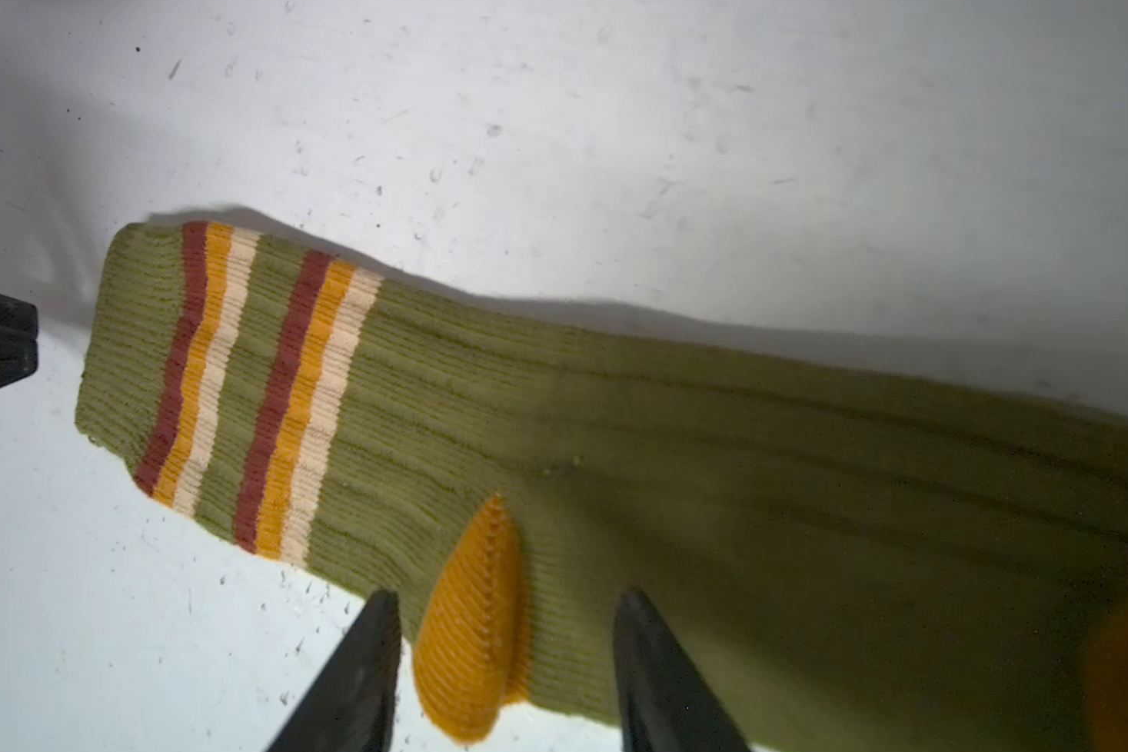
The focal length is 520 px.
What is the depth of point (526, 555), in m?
0.13
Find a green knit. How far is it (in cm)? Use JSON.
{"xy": [881, 543], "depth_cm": 10.8}
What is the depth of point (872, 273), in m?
0.12
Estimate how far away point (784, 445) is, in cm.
11.4
